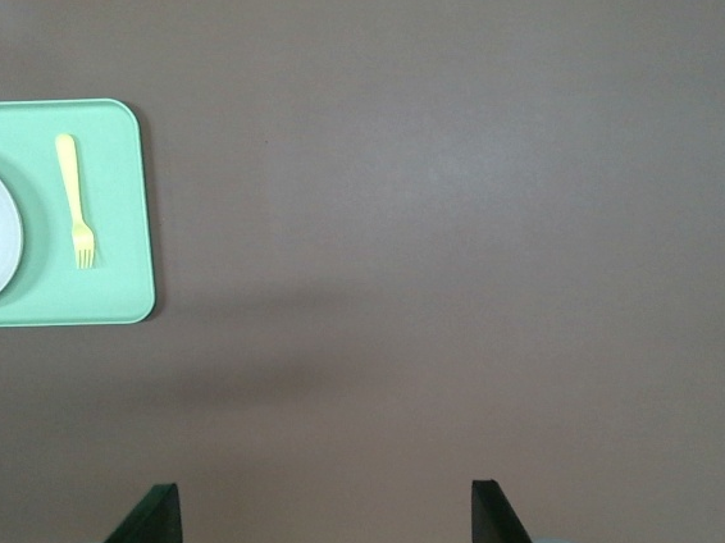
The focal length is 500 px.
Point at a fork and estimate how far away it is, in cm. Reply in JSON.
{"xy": [67, 151], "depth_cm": 58.2}
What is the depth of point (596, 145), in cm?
57.7
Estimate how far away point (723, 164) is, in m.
0.578
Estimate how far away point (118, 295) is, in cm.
61.4
